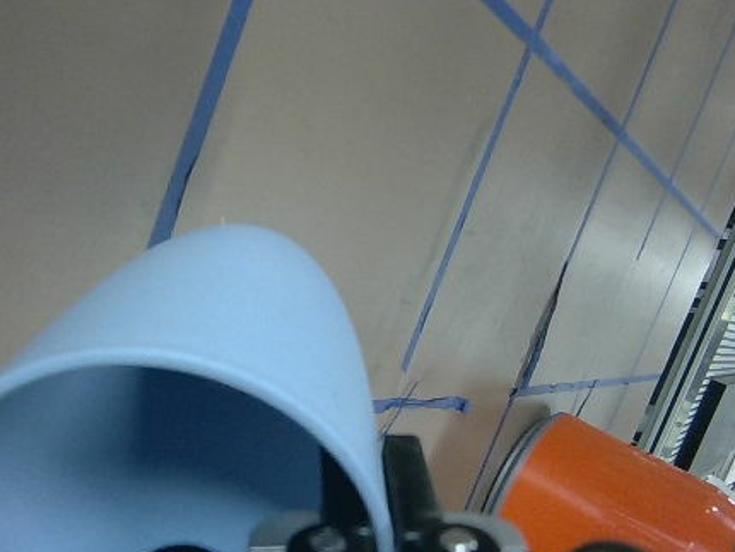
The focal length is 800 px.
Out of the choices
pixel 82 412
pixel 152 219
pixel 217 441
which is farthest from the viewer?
pixel 152 219

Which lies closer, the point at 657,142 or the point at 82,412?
the point at 82,412

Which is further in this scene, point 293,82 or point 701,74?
point 701,74

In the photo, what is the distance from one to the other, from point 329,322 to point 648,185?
0.72 m

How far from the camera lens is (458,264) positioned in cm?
51.4

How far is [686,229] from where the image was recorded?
3.412 feet

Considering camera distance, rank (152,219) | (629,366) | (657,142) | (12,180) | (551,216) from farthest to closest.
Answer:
(629,366)
(657,142)
(551,216)
(152,219)
(12,180)

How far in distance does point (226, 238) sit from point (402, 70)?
0.23 metres

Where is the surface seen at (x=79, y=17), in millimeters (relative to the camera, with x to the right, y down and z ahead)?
(-85, -76, 231)

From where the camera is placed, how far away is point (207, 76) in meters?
0.28

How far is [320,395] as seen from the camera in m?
0.13

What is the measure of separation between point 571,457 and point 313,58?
0.54 meters

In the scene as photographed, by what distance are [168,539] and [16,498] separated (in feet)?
0.12

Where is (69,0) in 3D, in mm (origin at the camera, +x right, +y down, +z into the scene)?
(-86, -79, 226)

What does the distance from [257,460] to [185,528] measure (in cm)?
2.6

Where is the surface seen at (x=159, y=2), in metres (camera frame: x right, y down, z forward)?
(-0.066, -0.087, 0.252)

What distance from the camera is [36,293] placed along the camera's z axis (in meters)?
0.25

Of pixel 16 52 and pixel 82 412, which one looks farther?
pixel 16 52

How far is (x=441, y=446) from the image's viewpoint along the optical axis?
0.61 meters

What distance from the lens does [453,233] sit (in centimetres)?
49.3

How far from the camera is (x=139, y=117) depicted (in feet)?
0.86

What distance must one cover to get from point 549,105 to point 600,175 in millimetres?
163

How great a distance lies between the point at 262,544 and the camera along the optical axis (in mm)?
111
